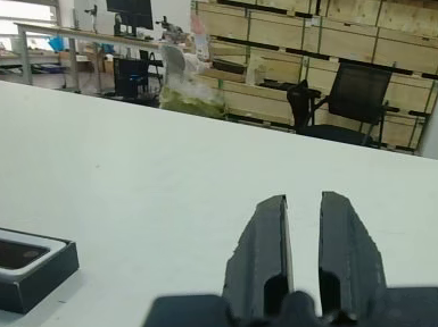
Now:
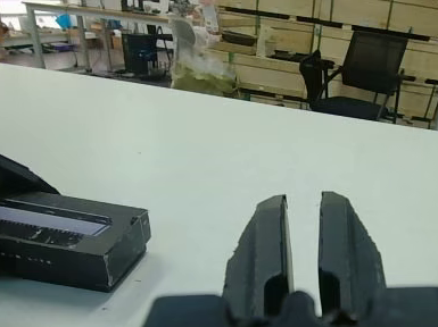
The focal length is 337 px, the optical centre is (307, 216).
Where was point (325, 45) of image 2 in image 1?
[313, 76]
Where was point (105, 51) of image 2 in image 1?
[95, 74]
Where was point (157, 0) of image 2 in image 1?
[151, 27]
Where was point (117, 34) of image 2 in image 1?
[109, 58]
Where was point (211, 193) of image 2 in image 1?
[168, 208]
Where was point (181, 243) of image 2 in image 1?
[123, 259]
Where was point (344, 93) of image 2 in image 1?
[330, 121]
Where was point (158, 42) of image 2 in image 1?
[150, 68]
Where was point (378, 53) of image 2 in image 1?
[363, 85]
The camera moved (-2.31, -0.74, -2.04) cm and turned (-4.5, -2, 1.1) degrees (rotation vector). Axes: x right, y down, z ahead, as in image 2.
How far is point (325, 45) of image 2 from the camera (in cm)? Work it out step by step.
Match in image 1: (313, 76)
Lens distortion: small
With the camera's turn undone = (313, 76) rotated by (4.5, 2, -1.1) degrees = (322, 43)
Parallax in x = 322 - 325 = -3 px, too small to triangulate
Depth by eye: about 268.9 cm
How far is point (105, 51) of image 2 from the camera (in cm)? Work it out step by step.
Match in image 1: (95, 74)
Lens distortion: small
With the camera's turn undone = (95, 74) rotated by (4.5, 2, -1.1) degrees = (101, 49)
Parallax in x = 101 - 105 = -4 px, too small to triangulate
Depth by eye: about 358.1 cm
